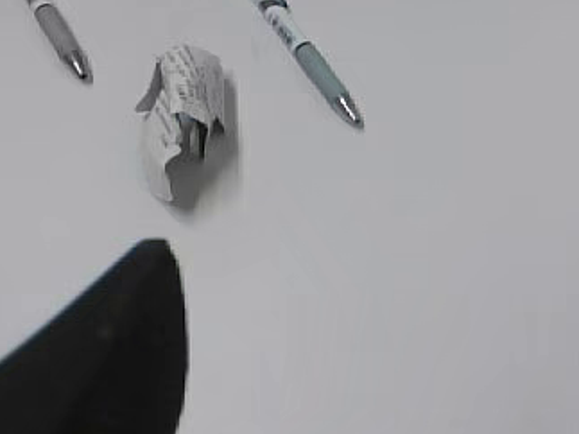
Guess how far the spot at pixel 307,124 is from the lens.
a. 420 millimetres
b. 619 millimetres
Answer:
a.
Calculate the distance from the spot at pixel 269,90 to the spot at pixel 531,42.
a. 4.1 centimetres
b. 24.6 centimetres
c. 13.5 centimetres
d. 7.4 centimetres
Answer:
c.
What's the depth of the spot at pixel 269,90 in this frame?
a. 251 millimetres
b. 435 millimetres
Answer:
b.
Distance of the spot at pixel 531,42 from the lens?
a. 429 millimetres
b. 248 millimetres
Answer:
a.
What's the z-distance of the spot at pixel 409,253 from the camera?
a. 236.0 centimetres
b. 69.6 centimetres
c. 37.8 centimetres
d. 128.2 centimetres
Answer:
c.
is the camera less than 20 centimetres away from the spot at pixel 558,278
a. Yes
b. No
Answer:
b.
